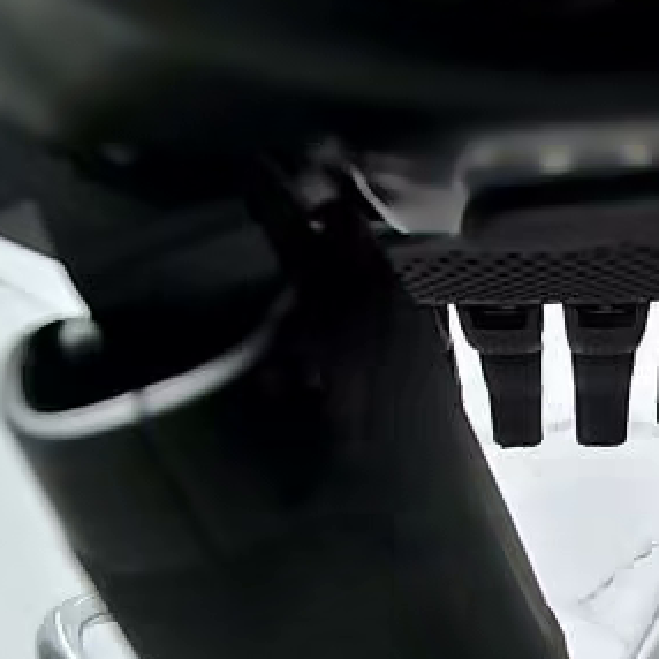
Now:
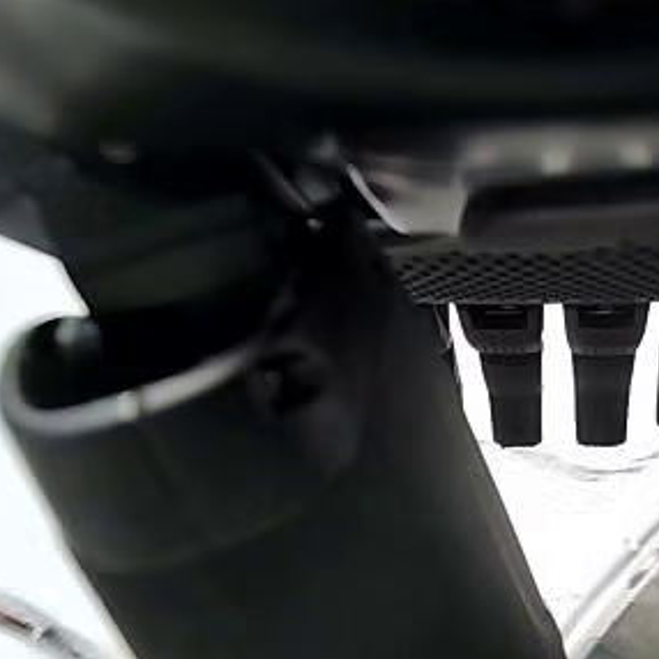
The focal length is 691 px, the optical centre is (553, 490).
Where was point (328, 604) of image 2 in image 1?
on the gripper
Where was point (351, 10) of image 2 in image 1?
on the gripper
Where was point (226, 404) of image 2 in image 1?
on the gripper
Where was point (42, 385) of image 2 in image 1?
on the gripper
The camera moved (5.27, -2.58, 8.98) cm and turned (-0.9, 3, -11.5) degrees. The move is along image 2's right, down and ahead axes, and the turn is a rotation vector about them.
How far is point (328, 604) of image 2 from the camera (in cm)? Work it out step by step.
In image 1: it moves with the camera, so can't triangulate
Depth by eye ≈ 5.4 cm
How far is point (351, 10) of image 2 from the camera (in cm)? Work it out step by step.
In image 1: it moves with the camera, so can't triangulate
Depth by eye ≈ 3.8 cm
